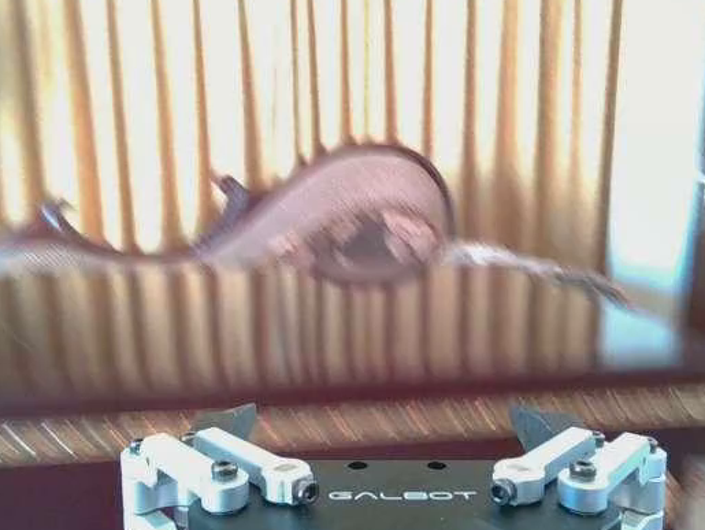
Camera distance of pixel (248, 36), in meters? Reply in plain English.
Pixel (248, 36) has a depth from the camera of 2.29 m.

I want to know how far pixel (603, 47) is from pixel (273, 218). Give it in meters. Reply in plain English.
Going straight from pixel (603, 47) to pixel (273, 218) covers 1.70 m.

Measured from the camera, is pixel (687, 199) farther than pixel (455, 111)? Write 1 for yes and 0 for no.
0

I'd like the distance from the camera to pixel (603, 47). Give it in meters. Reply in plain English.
From the viewpoint of this photo, pixel (603, 47) is 2.41 m away.

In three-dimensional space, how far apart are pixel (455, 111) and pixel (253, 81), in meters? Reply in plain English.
The actual distance between pixel (455, 111) and pixel (253, 81) is close to 0.91 m.

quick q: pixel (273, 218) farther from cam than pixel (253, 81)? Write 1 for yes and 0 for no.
0

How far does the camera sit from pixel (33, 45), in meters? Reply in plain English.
Pixel (33, 45) appears at a camera distance of 2.23 m.

